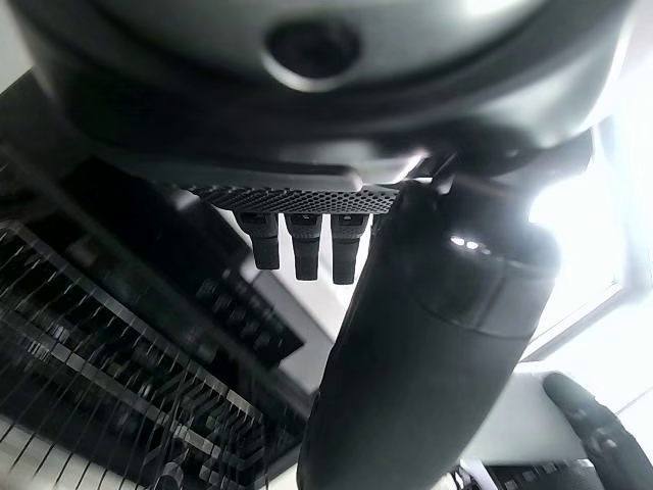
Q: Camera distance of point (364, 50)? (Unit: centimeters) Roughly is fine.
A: 5 cm
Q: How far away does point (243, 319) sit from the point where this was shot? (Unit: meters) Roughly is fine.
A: 0.45 m
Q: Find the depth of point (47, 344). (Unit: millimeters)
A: 373 mm
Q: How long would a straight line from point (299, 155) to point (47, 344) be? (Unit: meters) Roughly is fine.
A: 0.48 m
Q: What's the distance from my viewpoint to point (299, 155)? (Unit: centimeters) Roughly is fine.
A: 6 cm
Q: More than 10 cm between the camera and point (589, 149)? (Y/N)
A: N
